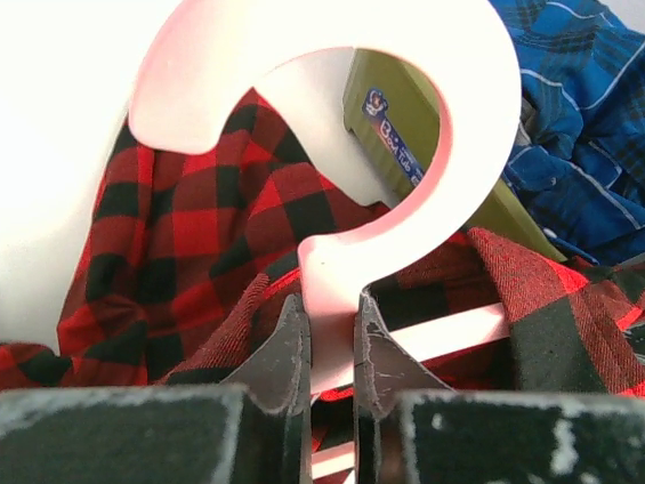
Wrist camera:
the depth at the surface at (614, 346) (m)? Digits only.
0.161
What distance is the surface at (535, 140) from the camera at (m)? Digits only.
0.406
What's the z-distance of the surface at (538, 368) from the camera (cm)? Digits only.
15.8
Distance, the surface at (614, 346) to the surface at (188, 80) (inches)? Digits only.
6.7
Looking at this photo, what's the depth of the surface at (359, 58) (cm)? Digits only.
46.6
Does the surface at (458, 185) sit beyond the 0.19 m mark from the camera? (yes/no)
no
